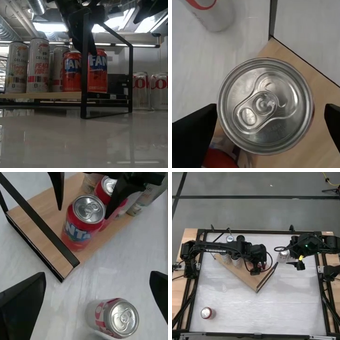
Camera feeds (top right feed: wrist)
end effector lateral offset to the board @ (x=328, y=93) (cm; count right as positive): 8.3
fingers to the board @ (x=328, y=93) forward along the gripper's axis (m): 0.085
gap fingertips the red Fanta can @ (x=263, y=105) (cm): 2.4
